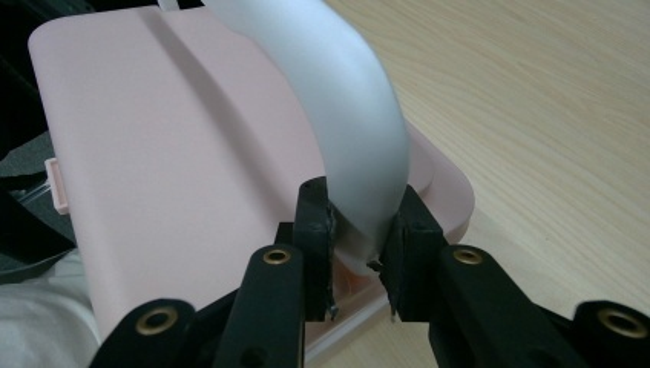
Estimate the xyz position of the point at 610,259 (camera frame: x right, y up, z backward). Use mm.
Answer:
(225, -60, -259)

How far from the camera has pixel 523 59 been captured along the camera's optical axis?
361 millimetres

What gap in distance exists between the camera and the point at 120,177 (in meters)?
0.15

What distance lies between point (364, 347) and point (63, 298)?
11.93 inches

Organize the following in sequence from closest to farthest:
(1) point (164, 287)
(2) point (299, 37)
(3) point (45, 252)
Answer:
(2) point (299, 37) < (1) point (164, 287) < (3) point (45, 252)

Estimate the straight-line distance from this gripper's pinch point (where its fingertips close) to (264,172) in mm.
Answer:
54

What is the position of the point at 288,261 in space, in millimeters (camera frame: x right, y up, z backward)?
(-7, -16, -69)

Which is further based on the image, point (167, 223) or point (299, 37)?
point (167, 223)

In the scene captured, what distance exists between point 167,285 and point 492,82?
36.5 cm

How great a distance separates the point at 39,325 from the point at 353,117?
0.38 metres

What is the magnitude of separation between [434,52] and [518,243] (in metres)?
0.23

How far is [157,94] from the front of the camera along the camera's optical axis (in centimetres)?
18.0

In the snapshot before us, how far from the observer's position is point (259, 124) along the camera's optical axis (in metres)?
0.17

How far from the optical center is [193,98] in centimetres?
17.8

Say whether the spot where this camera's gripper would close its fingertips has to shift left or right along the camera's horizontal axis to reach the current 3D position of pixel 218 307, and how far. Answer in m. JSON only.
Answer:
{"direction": "left", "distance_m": 0.029}

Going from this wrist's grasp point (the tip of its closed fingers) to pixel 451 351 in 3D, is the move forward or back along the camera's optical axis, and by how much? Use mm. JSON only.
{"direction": "back", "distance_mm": 47}

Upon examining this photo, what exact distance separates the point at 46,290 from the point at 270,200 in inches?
13.91

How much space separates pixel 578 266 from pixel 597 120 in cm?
14.8

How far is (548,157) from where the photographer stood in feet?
1.00

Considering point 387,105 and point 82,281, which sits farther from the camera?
point 82,281

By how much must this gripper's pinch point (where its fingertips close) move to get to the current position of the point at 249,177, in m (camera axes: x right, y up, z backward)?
(-0.043, 0.010, -0.037)

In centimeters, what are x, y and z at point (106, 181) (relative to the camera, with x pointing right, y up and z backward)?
(-10.0, 0.1, -15.2)

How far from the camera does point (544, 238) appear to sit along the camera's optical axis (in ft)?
0.90

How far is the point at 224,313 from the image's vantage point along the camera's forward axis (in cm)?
6.5

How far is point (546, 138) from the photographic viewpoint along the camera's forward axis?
315 mm

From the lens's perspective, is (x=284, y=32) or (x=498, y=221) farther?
(x=498, y=221)

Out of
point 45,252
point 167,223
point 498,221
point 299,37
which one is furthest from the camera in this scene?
point 45,252
